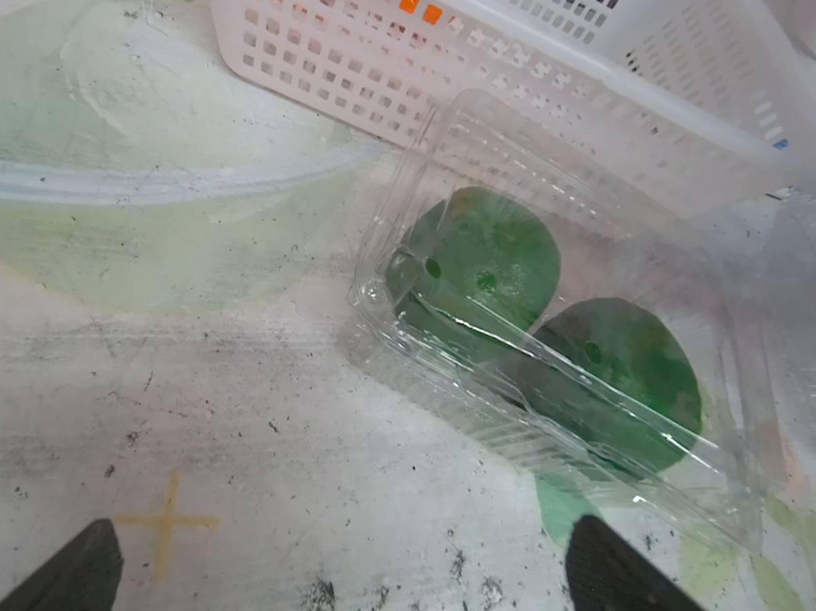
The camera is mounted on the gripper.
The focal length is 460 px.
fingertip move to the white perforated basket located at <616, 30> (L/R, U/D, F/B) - Right: 21.5 cm, up: 9.5 cm, forward: 35.4 cm
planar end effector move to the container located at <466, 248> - Right: 4.7 cm, up: 1.8 cm
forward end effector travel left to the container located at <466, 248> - 11.0 cm
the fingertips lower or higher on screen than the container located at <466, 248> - Lower
